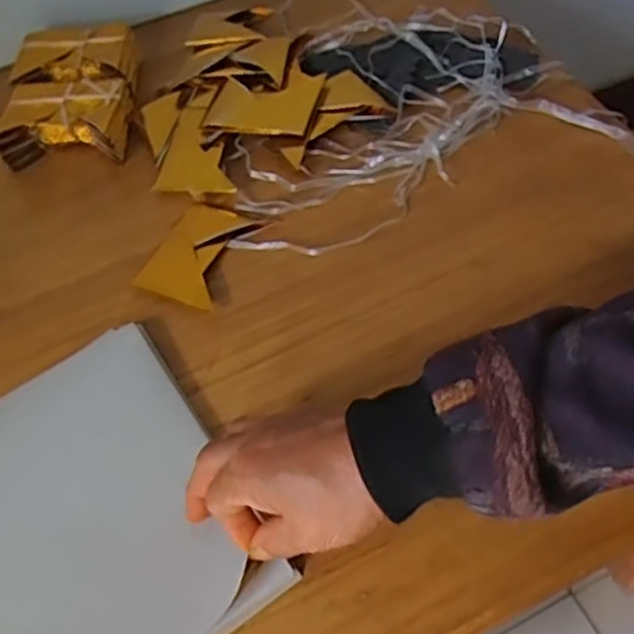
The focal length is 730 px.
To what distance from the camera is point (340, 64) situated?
2.157 feet

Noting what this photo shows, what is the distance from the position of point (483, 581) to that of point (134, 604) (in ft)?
0.631

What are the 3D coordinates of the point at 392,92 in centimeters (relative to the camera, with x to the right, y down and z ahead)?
(6.7, -19.4, 62.0)

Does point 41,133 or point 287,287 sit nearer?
point 287,287

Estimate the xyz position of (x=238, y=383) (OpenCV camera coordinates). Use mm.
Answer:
(-51, 44, 501)

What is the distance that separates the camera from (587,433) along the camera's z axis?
32.0cm

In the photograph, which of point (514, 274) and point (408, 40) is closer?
point (514, 274)

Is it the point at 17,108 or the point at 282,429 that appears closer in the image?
the point at 282,429

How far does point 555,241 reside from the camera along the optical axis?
0.531 m

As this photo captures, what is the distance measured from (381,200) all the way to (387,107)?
8.9 centimetres

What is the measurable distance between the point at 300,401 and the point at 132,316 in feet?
0.485

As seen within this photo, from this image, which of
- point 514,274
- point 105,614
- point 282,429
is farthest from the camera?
point 514,274

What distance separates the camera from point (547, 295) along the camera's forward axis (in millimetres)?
508

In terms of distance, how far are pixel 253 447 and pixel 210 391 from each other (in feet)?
0.463

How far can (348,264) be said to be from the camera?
0.540 m

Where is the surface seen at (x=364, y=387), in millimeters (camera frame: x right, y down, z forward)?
(34, 46, 489)

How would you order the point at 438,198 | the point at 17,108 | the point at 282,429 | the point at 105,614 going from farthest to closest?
the point at 17,108 > the point at 438,198 > the point at 105,614 > the point at 282,429

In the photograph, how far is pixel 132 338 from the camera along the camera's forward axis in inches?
20.24

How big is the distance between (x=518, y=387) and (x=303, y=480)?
110 mm

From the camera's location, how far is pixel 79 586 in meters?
0.432

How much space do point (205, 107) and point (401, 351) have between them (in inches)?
11.55

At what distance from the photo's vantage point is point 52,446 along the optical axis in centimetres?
48.2

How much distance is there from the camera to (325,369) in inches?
19.66
